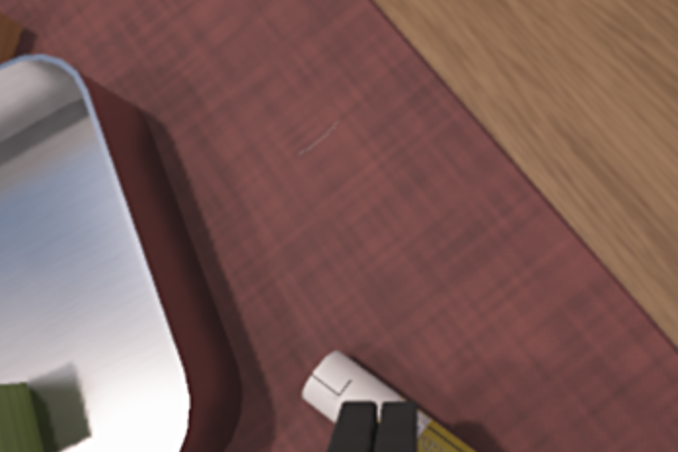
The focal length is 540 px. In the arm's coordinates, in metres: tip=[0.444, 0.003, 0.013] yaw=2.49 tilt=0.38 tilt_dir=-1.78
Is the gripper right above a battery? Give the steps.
Battery: at (433, 441)
Going straight down, the gripper lands at: (390, 435)
Offset right in the picture: about 0.013 m
Offset up in the picture: about -0.002 m
Picture right, in the arm's axes = (cos(yaw), sin(yaw)) = (cos(2.49), sin(2.49)) = (-0.795, 0.606)
Picture up, in the arm's axes = (-sin(yaw), cos(yaw)) = (-0.606, -0.795)
Move = offset right * picture right + offset up * picture up = 0.013 * (-0.795, 0.606) + (-0.002) * (-0.606, -0.795) = (-0.009, 0.009) m
Target = tip + move = (0.444, 0.003) + (-0.009, 0.009) = (0.435, 0.012) m
Distance to move = sqrt((-0.009)^2 + 0.009^2) = 0.013 m
Lined up (within 0.02 m)? 0.013 < 0.02, so yes
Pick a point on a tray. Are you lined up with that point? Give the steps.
Tray: at (41, 310)
Going straight down, the gripper lands at: (390, 435)
Offset right in the picture: about -0.140 m
Offset up in the picture: about 0.038 m
Picture right, in the arm's axes = (cos(yaw), sin(yaw)) = (cos(2.49), sin(2.49)) = (-0.795, 0.606)
Picture up, in the arm's axes = (-sin(yaw), cos(yaw)) = (-0.606, -0.795)
Move = offset right * picture right + offset up * picture up = -0.140 * (-0.795, 0.606) + 0.038 * (-0.606, -0.795) = (0.088, -0.115) m
Target = tip + move = (0.444, 0.003) + (0.088, -0.115) = (0.532, -0.112) m
Distance to move = sqrt(0.088^2 + (-0.115)^2) = 0.145 m
Lined up (within 0.02 m)? 0.145 >= 0.02, so no
